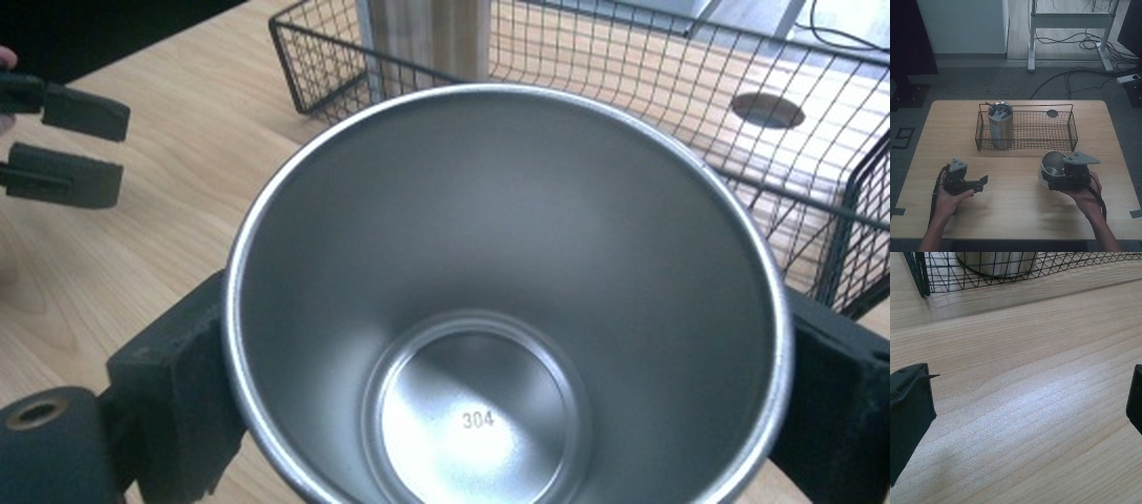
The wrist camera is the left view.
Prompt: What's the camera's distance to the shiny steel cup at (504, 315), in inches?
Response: 4.5 inches.

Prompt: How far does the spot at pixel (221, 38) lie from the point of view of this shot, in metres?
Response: 0.484 metres.

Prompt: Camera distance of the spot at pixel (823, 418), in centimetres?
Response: 6.4 centimetres.

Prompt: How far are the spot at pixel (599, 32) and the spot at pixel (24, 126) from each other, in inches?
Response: 20.6 inches.

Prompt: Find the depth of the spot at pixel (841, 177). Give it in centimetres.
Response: 29.6 centimetres.

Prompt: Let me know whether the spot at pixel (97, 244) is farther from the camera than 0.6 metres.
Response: Nope.

